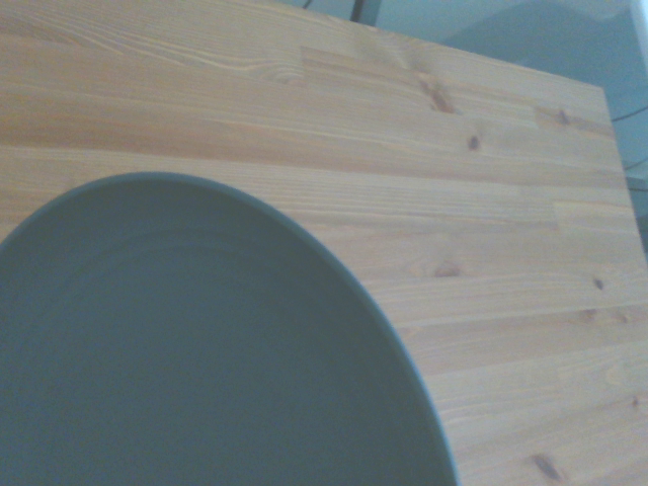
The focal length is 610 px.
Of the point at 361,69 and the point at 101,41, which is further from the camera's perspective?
the point at 361,69

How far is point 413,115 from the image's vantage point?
0.644m

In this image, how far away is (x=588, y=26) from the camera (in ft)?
4.008

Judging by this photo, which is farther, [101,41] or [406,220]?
[406,220]

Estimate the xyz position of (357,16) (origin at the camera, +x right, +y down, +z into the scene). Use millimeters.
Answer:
(43, -271, 713)

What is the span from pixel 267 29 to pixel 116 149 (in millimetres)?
198

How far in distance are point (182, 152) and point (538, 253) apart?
426 mm

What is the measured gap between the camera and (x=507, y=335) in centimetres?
63.6

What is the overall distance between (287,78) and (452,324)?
28.1 centimetres

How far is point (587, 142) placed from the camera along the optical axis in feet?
2.696

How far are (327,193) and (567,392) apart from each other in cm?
34.9

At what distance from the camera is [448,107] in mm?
678

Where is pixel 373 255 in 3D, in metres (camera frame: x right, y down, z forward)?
(0.048, 0.005, 0.563)

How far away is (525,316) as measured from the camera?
2.167ft

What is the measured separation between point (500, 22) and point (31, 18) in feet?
3.120

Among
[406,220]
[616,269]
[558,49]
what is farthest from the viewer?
[558,49]

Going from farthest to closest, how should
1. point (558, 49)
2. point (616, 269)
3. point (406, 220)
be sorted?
point (558, 49), point (616, 269), point (406, 220)

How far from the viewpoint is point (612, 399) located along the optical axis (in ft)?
2.318

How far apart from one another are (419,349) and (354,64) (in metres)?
0.289

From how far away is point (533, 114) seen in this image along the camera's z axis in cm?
76.6

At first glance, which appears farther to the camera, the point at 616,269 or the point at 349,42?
the point at 616,269

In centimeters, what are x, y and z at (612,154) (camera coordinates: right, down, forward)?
(39.9, -13.2, 84.8)

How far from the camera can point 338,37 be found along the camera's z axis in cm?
61.3
